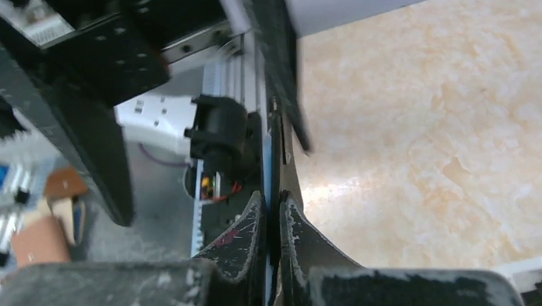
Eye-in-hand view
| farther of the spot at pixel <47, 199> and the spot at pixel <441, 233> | the spot at pixel <47, 199> |
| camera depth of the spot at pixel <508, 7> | 0.513 m |
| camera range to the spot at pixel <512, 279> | 0.320 m |
